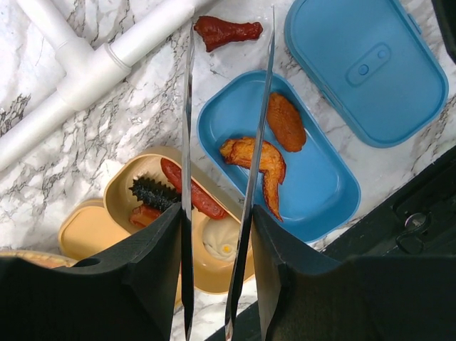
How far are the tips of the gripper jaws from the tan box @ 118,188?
20.2cm.
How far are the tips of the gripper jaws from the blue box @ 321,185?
20.7cm.
